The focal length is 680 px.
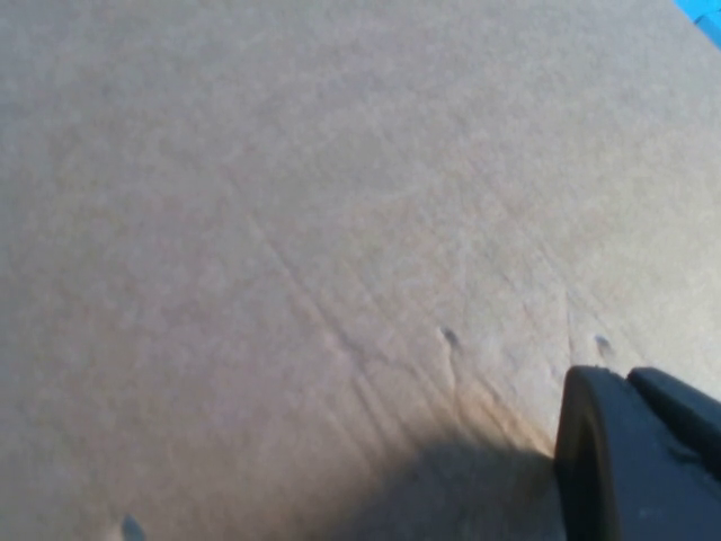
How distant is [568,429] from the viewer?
0.113 metres

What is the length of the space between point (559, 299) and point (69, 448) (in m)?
0.104

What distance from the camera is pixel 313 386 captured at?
11.5 cm

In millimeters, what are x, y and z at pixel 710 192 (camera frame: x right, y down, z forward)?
(106, -26, 205)

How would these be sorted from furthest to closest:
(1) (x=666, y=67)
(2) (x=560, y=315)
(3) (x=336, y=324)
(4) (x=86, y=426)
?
(1) (x=666, y=67) > (2) (x=560, y=315) > (3) (x=336, y=324) > (4) (x=86, y=426)

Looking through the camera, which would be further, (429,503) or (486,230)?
(486,230)

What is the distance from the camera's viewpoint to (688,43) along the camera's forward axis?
0.839ft

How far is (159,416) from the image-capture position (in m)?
0.102

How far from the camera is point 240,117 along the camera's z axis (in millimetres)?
141

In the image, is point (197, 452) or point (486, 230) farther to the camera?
point (486, 230)

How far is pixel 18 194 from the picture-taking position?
112 millimetres

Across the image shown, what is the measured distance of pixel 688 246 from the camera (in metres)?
0.184

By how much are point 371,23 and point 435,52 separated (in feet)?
0.062

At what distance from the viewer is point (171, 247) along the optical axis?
118 millimetres

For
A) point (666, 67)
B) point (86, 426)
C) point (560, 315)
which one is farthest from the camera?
point (666, 67)

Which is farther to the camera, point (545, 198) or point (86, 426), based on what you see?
point (545, 198)

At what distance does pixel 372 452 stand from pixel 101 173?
0.220 feet

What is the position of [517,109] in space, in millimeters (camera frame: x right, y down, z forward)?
(44, -46, 185)

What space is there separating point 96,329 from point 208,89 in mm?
60

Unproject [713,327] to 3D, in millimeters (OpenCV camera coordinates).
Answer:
(89, 12, 170)

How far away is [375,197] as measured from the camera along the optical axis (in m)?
0.145

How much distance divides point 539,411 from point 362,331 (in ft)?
0.126

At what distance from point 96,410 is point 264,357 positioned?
27 mm
